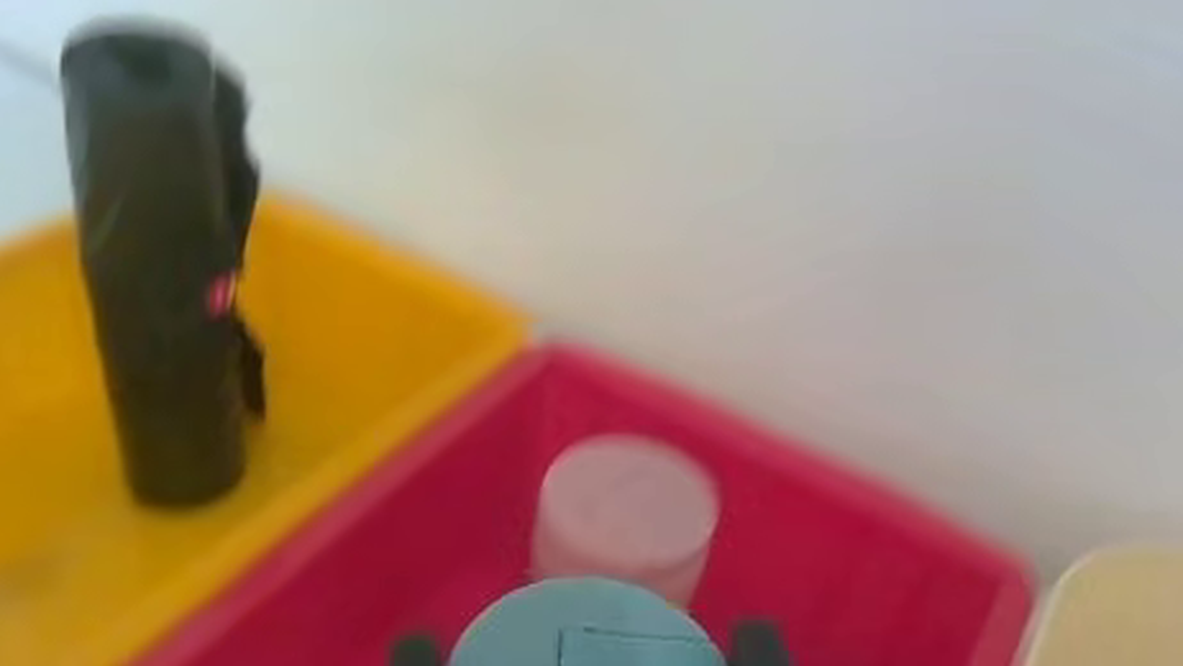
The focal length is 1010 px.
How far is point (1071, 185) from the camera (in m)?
0.317
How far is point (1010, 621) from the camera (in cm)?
27.7
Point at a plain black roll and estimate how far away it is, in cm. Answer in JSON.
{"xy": [165, 175], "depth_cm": 27.1}
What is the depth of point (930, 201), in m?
0.344
